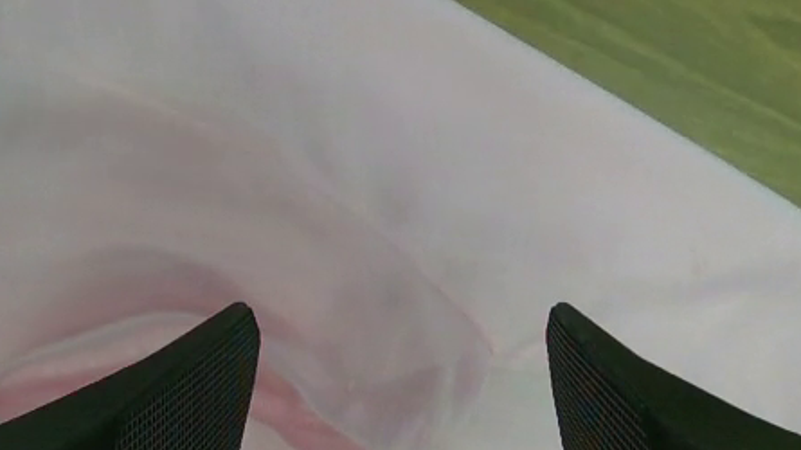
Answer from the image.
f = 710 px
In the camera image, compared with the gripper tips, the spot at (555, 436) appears lower.
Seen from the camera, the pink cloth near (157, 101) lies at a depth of 0.219 m.
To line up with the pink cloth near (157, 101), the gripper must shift left.
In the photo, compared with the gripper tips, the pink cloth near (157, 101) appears higher.
